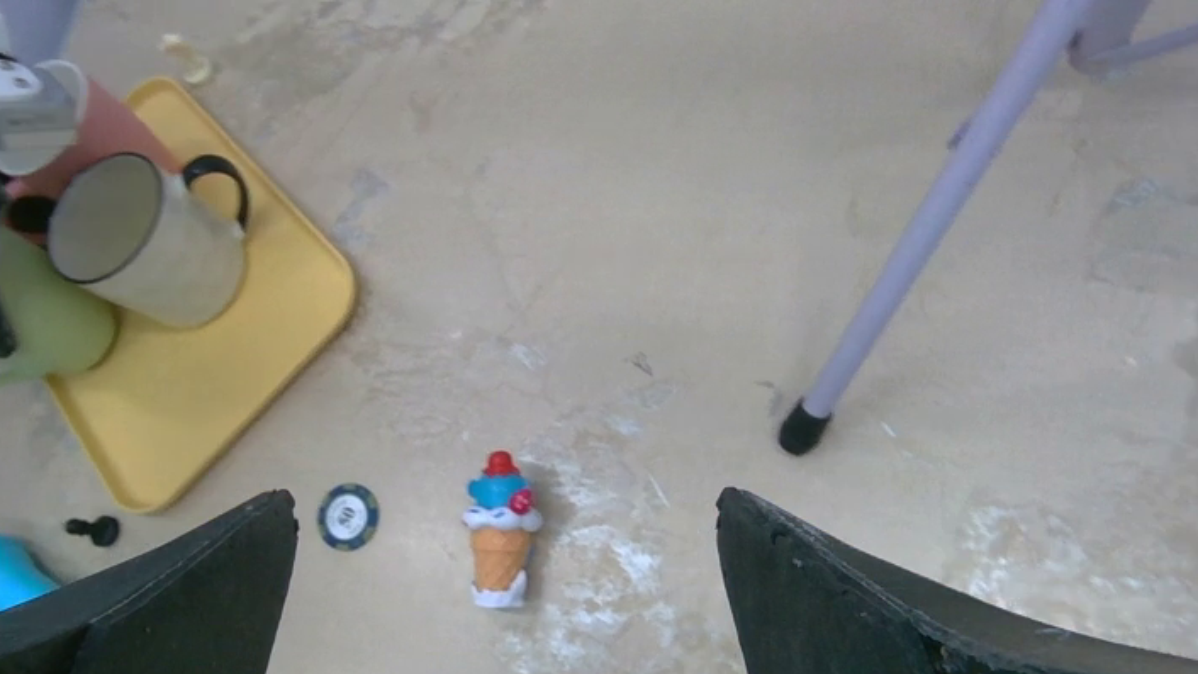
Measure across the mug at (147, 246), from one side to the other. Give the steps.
True size ~ 9.4 cm
Edge pixels: (146, 314), (149, 159)
Size in pixels = sqrt((149 - 146)**2 + (314 - 159)**2) = 155 px
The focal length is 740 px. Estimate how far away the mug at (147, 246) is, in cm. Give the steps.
Distance from the camera = focal length * true size / size in pixels = 740 * 9.4 / 155 = 44.9 cm
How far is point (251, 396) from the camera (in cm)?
47.9
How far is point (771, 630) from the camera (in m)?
0.120
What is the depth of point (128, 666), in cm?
8.7
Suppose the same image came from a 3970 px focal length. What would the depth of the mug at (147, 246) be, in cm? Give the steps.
Distance from the camera = focal length * true size / size in pixels = 3970 * 9.4 / 155 = 240.8 cm
